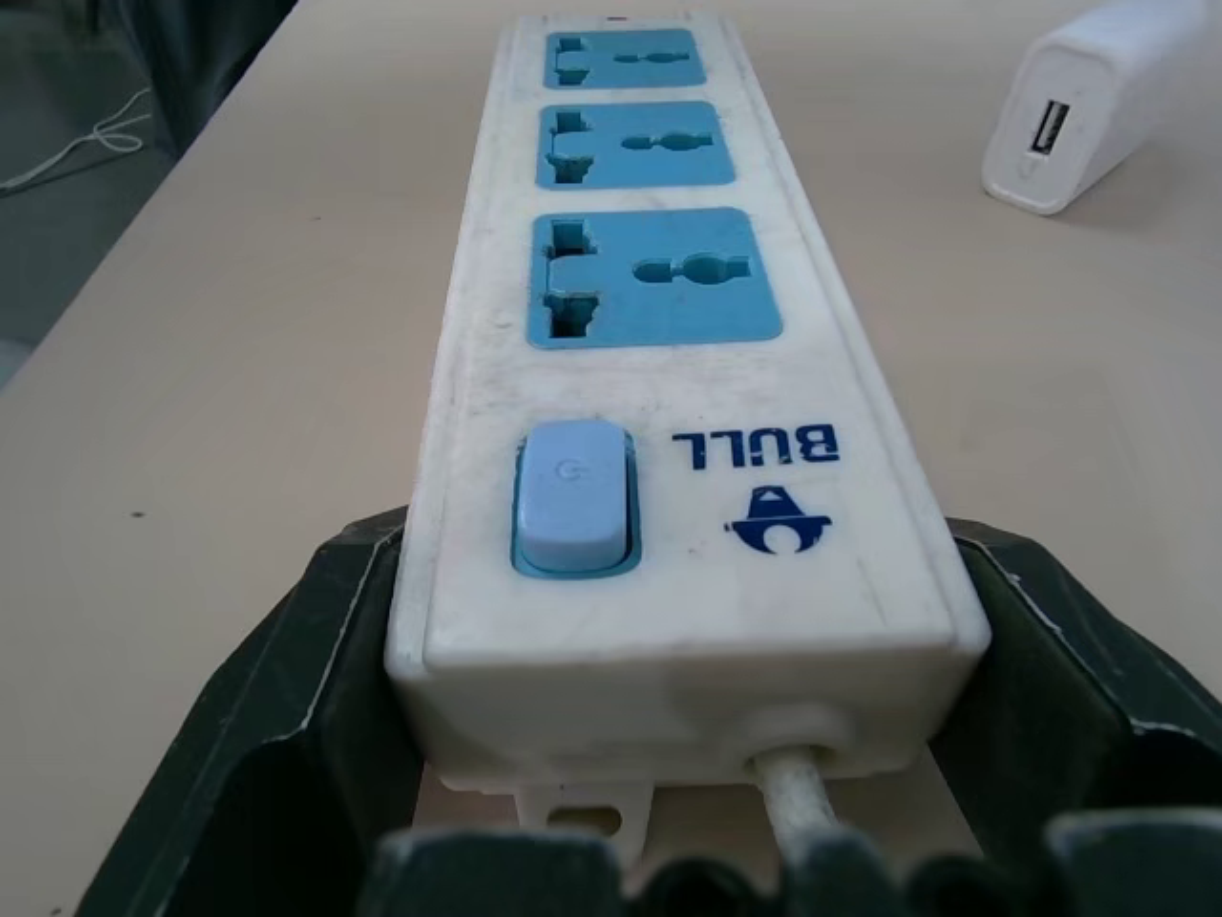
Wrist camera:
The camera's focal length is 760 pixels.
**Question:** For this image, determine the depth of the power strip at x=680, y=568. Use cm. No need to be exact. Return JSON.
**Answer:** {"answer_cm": 7}

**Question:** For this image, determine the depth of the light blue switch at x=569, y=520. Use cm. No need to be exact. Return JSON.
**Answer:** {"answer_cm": 7}

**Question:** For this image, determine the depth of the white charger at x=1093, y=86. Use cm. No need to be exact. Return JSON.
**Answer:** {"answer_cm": 16}

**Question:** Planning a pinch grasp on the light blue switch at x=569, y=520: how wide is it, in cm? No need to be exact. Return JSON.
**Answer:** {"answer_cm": 1}

